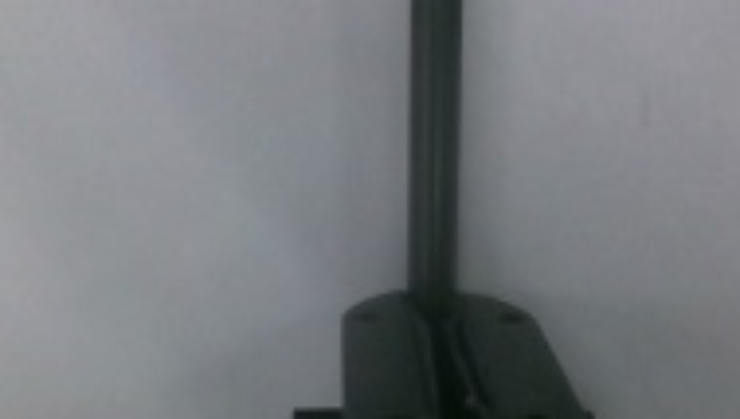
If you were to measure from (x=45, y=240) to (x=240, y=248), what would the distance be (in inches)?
1.05

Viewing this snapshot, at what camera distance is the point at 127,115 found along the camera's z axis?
10.9 centimetres

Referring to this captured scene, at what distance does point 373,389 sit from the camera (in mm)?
75

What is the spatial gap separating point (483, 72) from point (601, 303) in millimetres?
32

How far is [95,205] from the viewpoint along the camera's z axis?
0.111 meters

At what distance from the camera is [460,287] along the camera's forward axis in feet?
0.333

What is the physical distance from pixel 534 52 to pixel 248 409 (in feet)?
0.190

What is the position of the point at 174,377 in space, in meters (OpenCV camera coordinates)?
(-0.026, 0.023, 0.112)

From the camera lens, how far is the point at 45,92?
0.361ft

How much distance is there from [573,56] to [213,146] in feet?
0.147

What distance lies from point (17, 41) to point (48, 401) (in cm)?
4.8

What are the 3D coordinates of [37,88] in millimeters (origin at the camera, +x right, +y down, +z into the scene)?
(-42, -15, 110)

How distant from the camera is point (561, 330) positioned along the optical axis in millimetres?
106

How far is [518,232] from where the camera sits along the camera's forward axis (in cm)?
10.5

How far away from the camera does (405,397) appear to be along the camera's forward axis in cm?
7.4

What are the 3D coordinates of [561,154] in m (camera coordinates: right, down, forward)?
(0.023, -0.006, 0.104)

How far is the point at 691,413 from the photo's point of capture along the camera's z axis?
0.345 feet

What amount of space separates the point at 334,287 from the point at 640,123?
4.2 centimetres
